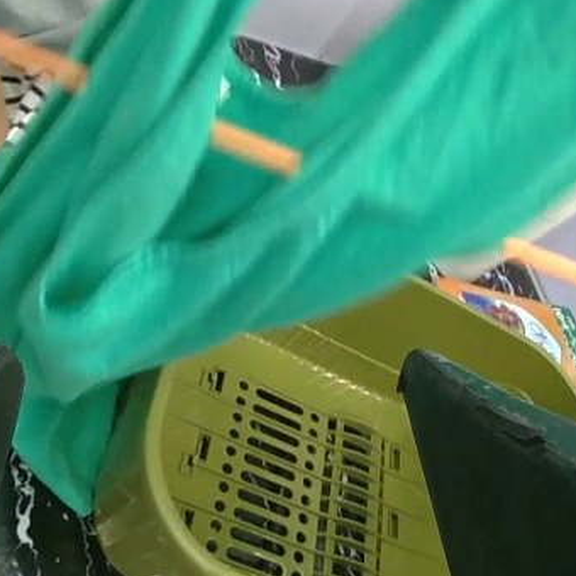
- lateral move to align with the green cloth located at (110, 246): Left 39 mm.
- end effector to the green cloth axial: 77 mm.
